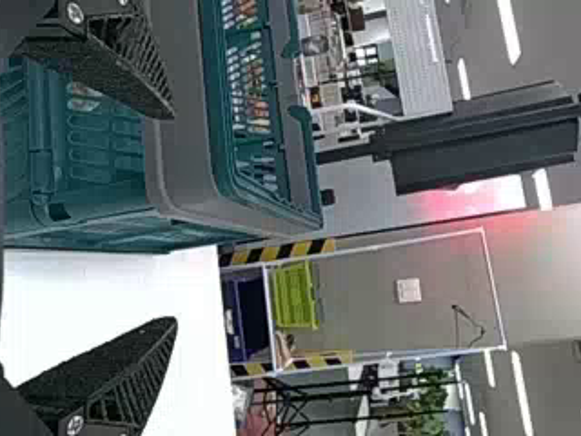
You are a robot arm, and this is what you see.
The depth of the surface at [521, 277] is 198.5 cm.
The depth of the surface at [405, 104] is 156.2 cm.
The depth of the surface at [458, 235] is 201.4 cm.
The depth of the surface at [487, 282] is 203.3 cm.
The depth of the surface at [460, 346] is 203.0 cm.
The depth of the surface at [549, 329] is 191.0 cm.
